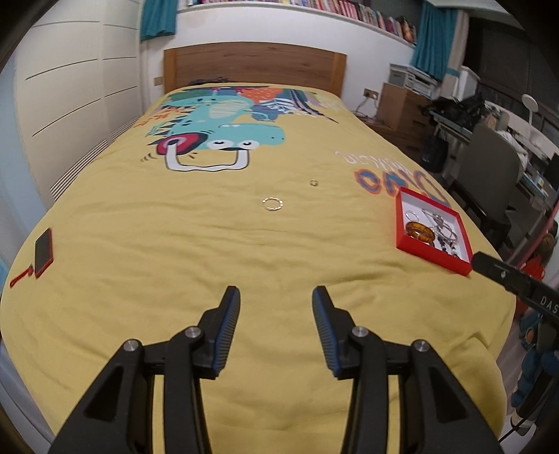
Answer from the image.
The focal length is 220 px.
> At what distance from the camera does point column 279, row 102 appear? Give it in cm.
117.3 centimetres
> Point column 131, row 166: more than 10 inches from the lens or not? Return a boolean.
true
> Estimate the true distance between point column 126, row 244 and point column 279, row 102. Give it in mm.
1242 millimetres
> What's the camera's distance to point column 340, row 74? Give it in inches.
56.2 inches
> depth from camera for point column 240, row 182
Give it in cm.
47.0 centimetres
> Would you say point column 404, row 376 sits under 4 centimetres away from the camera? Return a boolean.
false
